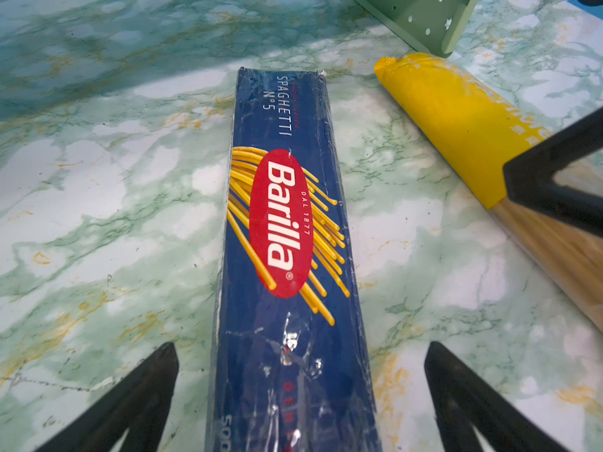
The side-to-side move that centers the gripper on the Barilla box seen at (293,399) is 0.2 cm left.
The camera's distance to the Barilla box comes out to 9.0 cm.
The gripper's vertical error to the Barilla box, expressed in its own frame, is 0.9 cm down.
